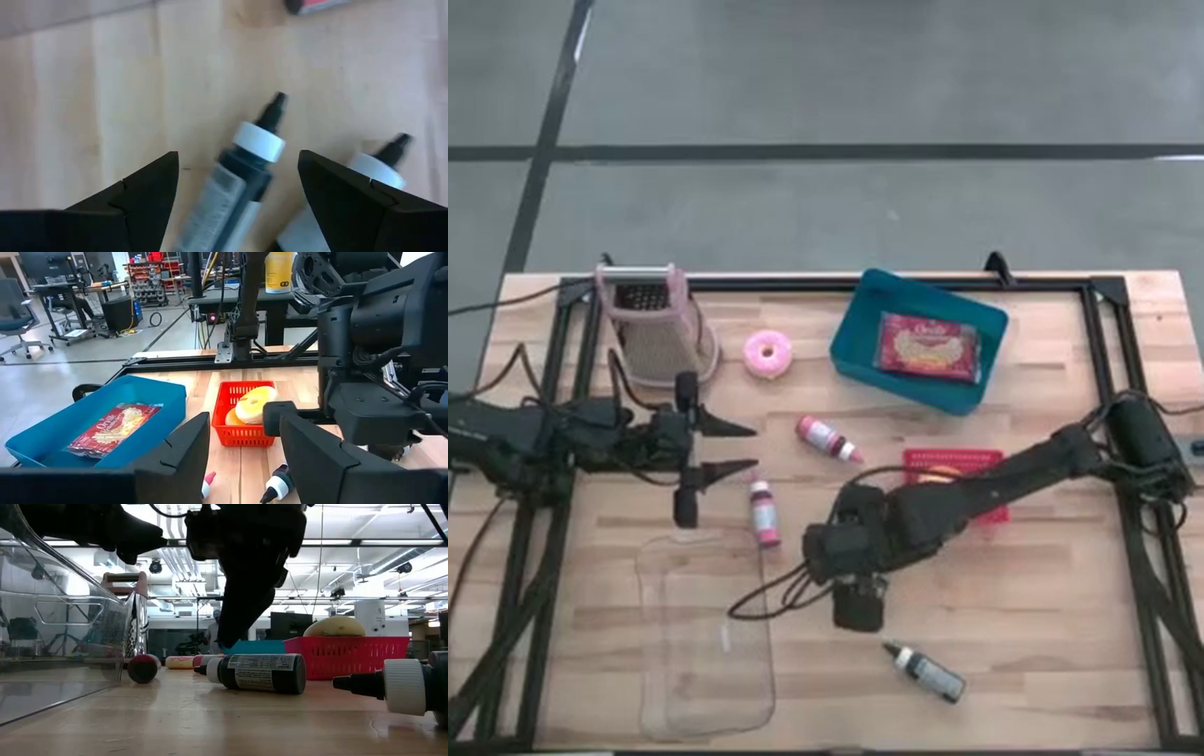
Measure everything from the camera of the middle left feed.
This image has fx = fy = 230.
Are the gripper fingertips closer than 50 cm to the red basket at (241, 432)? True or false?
true
